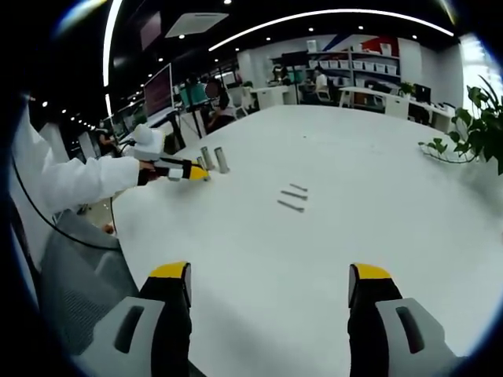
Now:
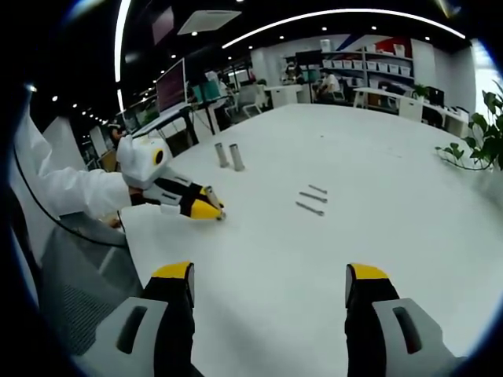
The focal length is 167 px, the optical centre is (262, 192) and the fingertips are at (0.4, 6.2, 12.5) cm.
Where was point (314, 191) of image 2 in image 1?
[295, 189]
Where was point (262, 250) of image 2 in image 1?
[247, 248]
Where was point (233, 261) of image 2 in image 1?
[221, 260]
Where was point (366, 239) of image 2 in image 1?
[348, 236]
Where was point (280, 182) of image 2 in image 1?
[264, 183]
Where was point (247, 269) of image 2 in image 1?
[234, 267]
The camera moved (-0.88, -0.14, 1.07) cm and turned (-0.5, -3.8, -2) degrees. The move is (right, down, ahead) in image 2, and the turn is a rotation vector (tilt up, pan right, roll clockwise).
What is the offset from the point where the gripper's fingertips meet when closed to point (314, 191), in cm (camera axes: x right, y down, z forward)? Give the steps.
In image 1: (295, 189)
Lens distortion: small
Without the rotation = (295, 189) rotated by (0.5, 3.8, 2) degrees = (307, 189)
Shift in x = 307 - 314 = -7 px, too small to triangulate
Estimated depth ≈ 29.1 cm
Right of the camera ≈ 9.4 cm
Down from the camera ≈ -0.2 cm
From the fingertips = (right, down, depth) - fingertips = (9.4, -0.2, 29.1) - (0.4, 6.2, 12.5) = (9.0, -6.4, 16.6) cm
Between the fingers? no
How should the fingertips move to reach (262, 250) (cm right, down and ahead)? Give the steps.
In image 1: (247, 248)
Lens distortion: small
Without the rotation = (247, 248) rotated by (0.5, 3.8, 2) degrees = (256, 246)
Shift in x = 256 - 262 = -6 px, too small to triangulate
Estimated depth ≈ 21.6 cm
Right of the camera ≈ 0.0 cm
Down from the camera ≈ 7.8 cm
From the fingertips = (right, down, depth) - fingertips = (0.0, 7.8, 21.6) - (0.4, 6.2, 12.5) = (-0.4, 1.6, 9.1) cm
Between the fingers? no
